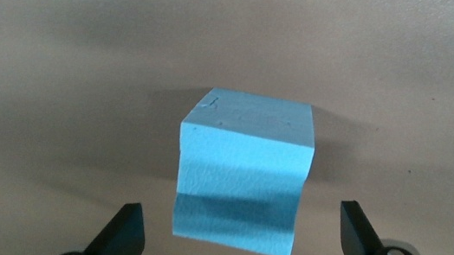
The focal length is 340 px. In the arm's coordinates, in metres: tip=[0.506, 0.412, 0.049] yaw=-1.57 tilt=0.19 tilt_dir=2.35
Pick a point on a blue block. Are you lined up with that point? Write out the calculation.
Blue block: at (246, 143)
Going straight down, the gripper lands at: (242, 209)
Offset right in the image ≈ 0.005 m
Offset up in the image ≈ 0.043 m
Image right, in the arm's axes = (cos(yaw), sin(yaw)) = (cos(-1.57), sin(-1.57)) = (0.001, -1.000)
Image up, in the arm's axes = (-sin(yaw), cos(yaw)) = (1.000, 0.001)
Move = offset right * image right + offset up * image up = 0.005 * (0.001, -1.000) + 0.043 * (1.000, 0.001) = (0.043, -0.005) m
New position = tip + move = (0.506, 0.412) + (0.043, -0.005) = (0.549, 0.407) m
Length of the move = sqrt(0.043^2 + (-0.005)^2) = 0.043 m
Lined up (within 0.02 m)? 0.043 >= 0.02, so no
